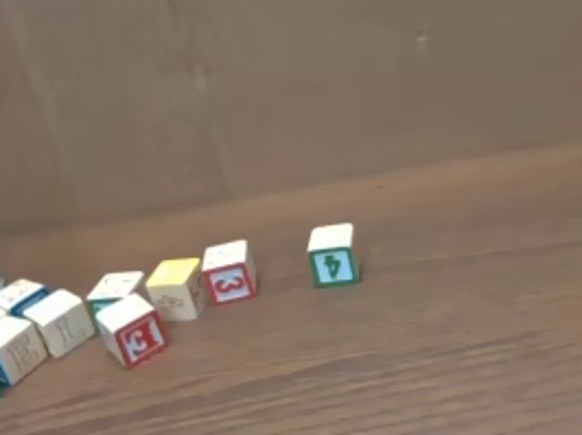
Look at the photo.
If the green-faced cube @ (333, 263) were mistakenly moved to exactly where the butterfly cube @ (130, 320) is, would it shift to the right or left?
Left
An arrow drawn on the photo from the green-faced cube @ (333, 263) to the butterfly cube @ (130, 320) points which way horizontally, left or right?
Left
